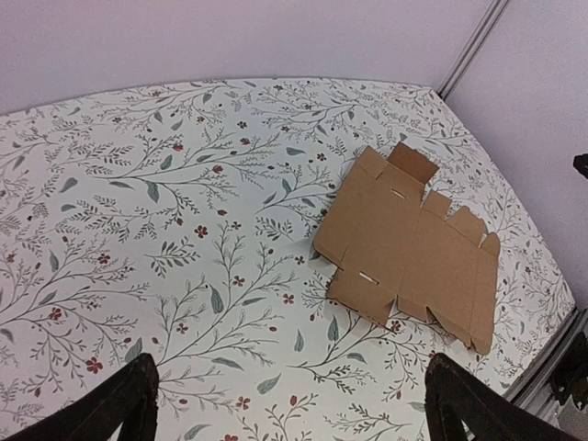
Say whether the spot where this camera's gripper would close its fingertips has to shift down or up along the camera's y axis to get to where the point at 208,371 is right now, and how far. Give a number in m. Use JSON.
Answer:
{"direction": "down", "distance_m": 0.112}

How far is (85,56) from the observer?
40.4 centimetres

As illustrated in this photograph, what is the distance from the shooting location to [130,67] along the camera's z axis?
0.46 metres

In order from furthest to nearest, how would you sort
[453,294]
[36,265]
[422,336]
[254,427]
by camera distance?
[453,294]
[422,336]
[36,265]
[254,427]

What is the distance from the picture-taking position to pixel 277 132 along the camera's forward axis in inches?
20.24

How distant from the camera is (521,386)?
363 mm

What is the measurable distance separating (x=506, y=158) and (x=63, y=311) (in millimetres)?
967

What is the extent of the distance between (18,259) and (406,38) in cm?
84.9

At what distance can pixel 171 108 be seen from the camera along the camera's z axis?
0.49 metres

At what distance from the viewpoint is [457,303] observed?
41.7cm

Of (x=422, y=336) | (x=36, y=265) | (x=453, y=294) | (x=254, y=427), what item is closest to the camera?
(x=254, y=427)

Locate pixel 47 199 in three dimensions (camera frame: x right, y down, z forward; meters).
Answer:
(-0.337, -0.022, 0.342)

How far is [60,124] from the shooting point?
0.41 metres

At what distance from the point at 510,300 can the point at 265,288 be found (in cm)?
43.2

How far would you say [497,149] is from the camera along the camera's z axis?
715mm

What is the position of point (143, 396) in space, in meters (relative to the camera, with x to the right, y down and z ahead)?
(-0.047, 0.058, 0.081)

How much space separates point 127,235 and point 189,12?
371 mm

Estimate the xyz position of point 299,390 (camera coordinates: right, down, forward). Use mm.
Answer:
(9, 191, 306)

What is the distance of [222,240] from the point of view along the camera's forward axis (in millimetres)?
384

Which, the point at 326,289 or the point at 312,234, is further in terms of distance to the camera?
the point at 312,234

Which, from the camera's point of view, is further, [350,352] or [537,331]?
[537,331]

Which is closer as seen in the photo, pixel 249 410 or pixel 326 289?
pixel 249 410

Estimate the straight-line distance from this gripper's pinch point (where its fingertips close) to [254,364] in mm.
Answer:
247

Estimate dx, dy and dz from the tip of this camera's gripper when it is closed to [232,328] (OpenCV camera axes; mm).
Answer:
(-65, 72, 235)

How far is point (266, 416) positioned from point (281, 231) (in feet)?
0.76

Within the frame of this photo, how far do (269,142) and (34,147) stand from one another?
15.54 inches

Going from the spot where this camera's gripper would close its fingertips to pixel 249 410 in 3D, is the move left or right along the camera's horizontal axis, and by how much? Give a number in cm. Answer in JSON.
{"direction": "left", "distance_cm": 4.4}
